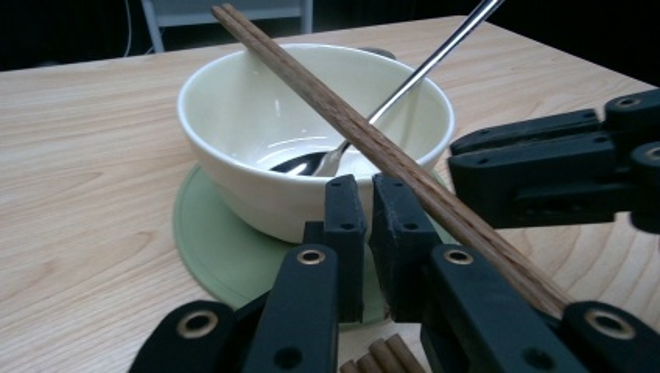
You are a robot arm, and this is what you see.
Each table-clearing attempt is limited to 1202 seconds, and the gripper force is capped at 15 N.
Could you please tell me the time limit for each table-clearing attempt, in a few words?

1202 seconds

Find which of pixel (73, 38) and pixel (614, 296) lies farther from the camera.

pixel (73, 38)

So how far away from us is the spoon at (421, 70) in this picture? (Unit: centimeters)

roughly 17.4 centimeters

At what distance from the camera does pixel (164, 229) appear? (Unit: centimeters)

roughly 17.8 centimeters

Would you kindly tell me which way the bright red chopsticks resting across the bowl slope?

The chopsticks are brown rather than bright red, and they slope down from the upper left to the lower right.

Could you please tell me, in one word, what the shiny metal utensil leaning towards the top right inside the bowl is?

Spoon

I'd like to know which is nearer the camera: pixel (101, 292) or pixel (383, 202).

pixel (383, 202)

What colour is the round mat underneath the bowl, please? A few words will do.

Light sage green

